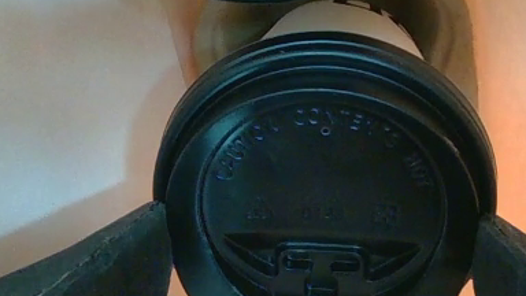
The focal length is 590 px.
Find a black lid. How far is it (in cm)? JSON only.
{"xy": [323, 180], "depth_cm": 13.3}
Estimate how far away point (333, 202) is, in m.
0.14
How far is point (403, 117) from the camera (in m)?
0.13
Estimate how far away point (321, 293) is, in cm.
14.5
